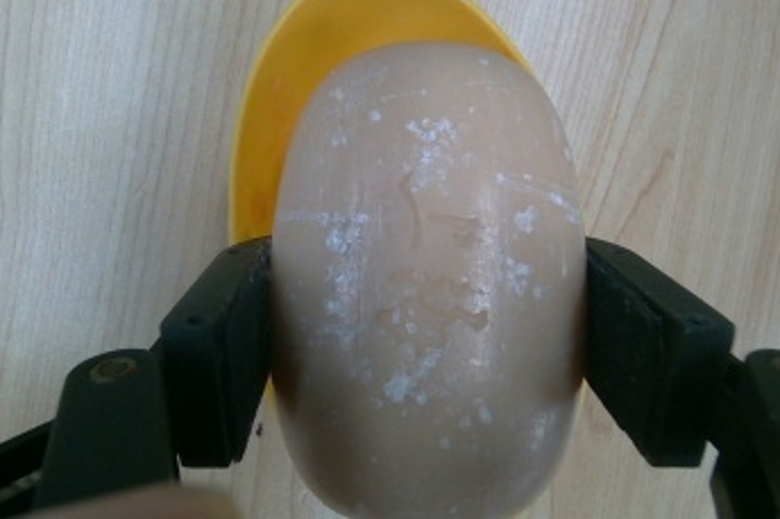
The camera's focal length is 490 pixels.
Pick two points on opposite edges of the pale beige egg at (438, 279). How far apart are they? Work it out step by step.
Physical size: about 5.1 cm
Opposite edges: (275, 279), (583, 279)
Size in the image = 583 - 275 = 308 px
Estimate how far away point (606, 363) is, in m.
0.080
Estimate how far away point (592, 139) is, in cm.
15.8
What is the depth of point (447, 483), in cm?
7.4
